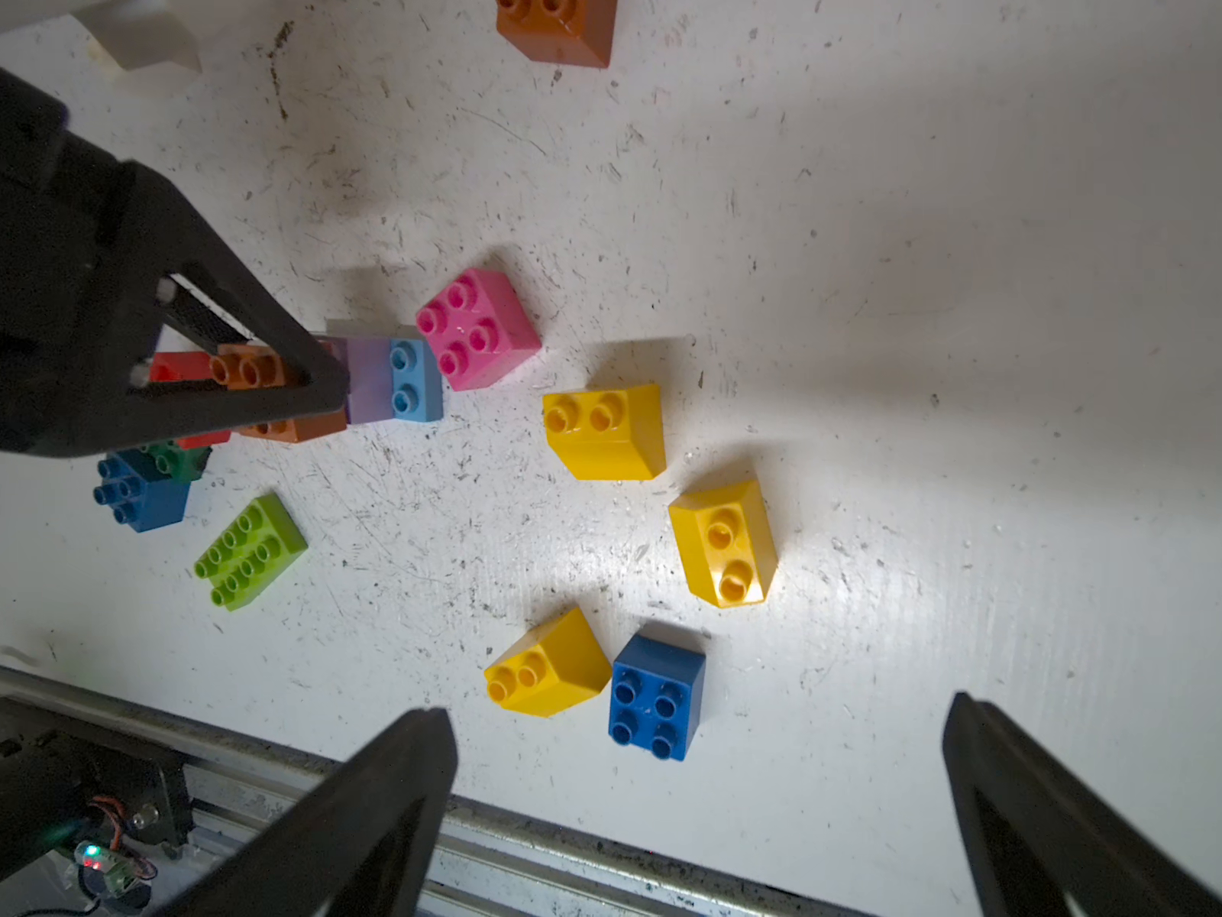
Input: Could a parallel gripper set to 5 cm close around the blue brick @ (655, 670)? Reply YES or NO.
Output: YES
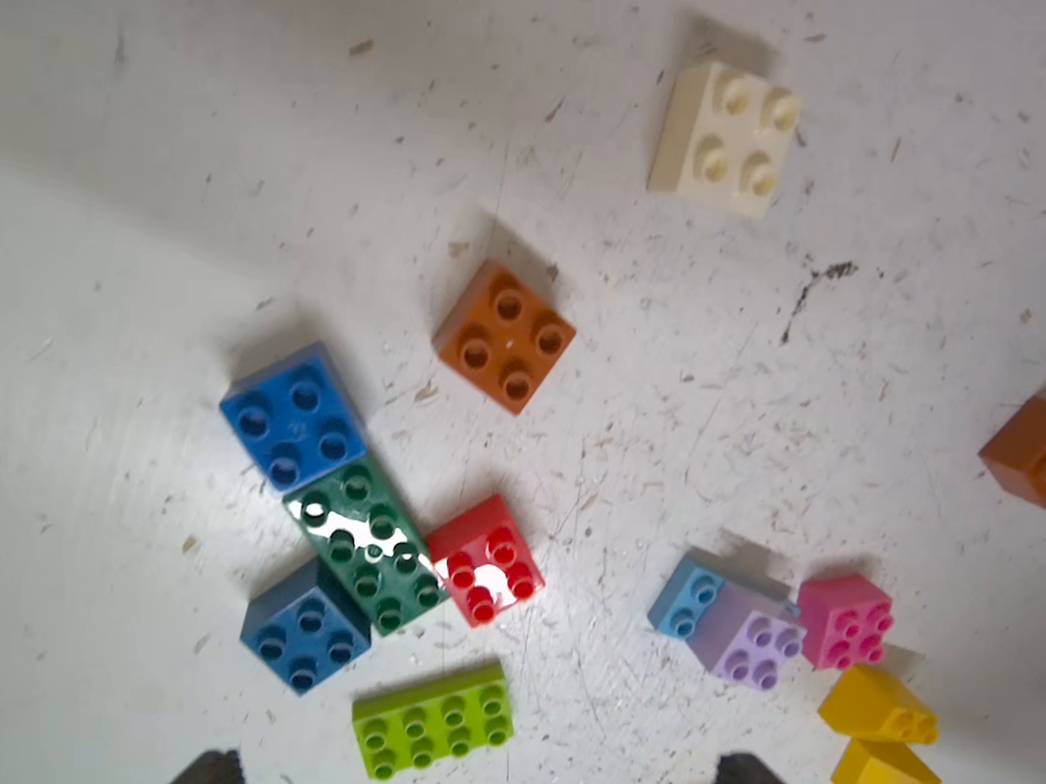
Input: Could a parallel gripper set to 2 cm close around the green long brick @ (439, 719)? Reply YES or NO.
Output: NO
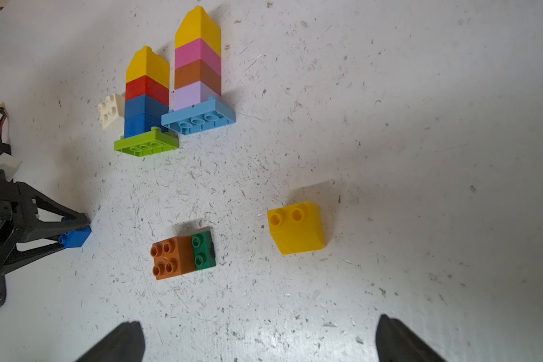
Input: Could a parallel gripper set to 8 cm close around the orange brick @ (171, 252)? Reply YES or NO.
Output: YES
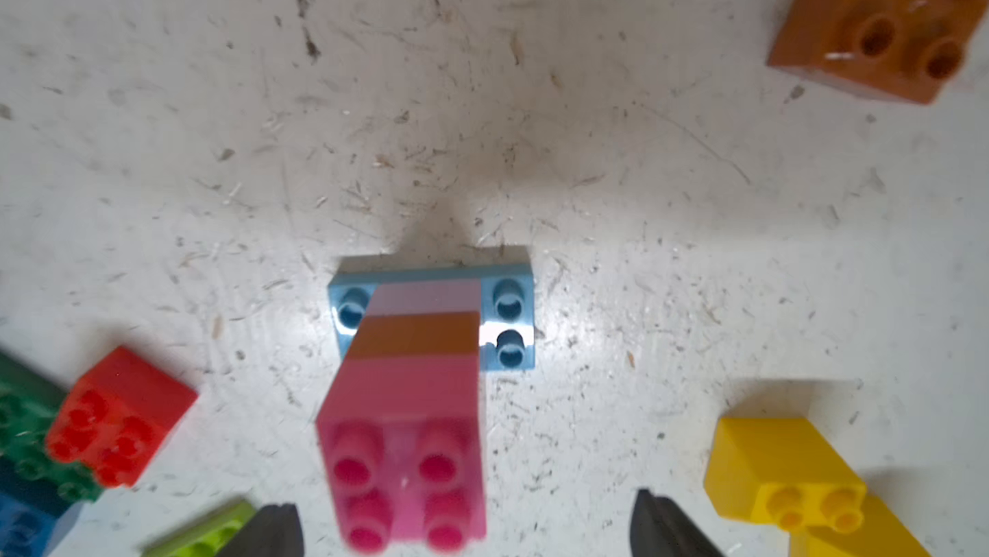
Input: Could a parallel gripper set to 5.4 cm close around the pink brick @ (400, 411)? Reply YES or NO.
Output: YES
